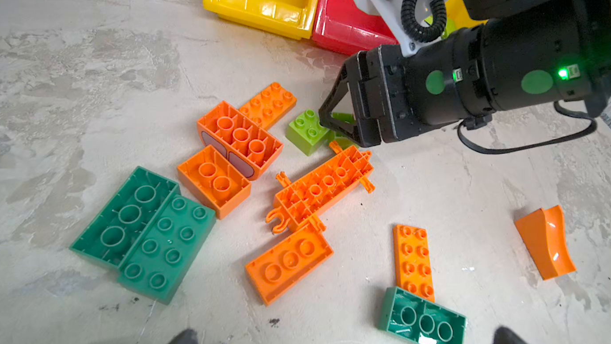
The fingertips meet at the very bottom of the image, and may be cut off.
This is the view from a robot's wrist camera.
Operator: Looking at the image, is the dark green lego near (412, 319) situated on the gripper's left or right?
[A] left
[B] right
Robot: [B]
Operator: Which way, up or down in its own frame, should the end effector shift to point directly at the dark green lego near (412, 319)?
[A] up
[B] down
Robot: [B]
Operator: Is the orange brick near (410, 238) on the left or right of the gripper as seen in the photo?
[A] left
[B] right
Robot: [B]
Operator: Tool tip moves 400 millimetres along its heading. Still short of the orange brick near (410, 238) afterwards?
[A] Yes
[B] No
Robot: [B]
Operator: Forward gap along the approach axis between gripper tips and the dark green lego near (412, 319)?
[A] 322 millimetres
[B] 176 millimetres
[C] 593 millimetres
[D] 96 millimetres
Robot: [D]
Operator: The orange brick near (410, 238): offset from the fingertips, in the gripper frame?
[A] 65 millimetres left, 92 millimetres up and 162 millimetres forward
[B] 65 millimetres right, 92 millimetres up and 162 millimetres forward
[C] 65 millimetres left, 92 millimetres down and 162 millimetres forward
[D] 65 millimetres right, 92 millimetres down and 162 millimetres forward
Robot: [D]
